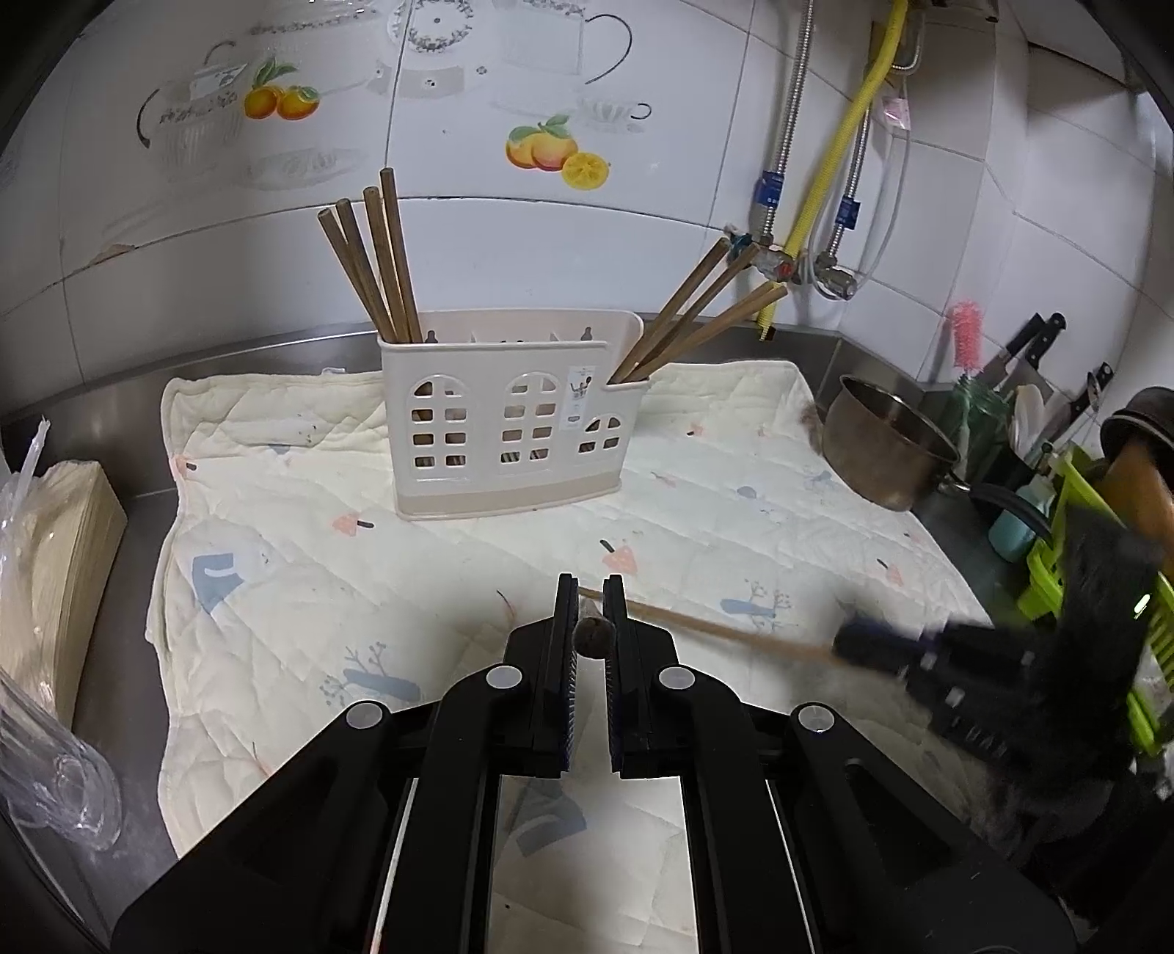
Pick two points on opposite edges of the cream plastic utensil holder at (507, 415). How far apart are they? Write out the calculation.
True span ≈ 15.5 cm
Edge pixels: (509, 309), (527, 509)
Span in the image = sqrt((527 - 509)^2 + (509 - 309)^2) = 201 px
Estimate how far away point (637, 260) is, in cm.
42.4
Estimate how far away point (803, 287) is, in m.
0.546
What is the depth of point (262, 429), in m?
0.298
